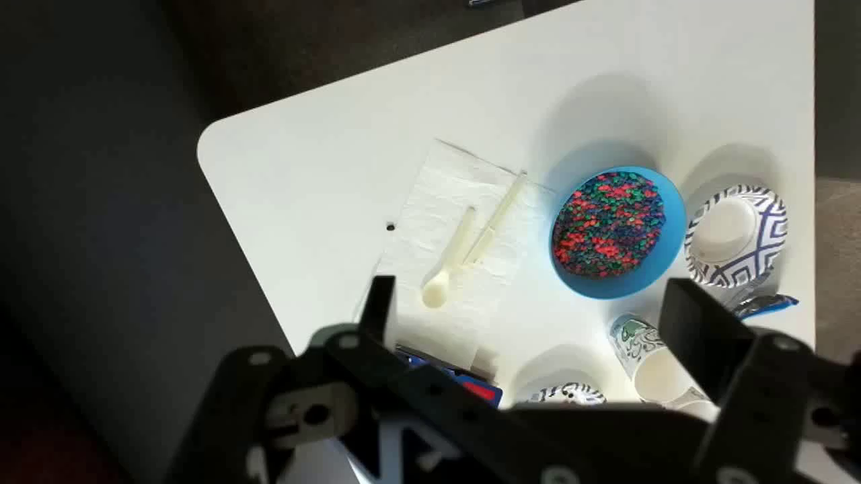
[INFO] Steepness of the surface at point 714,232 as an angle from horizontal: 0°
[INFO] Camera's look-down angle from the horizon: 68°
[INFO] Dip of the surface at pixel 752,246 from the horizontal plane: 43°
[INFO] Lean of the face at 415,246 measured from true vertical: 90°
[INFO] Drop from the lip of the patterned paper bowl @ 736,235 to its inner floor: 0.034 meters
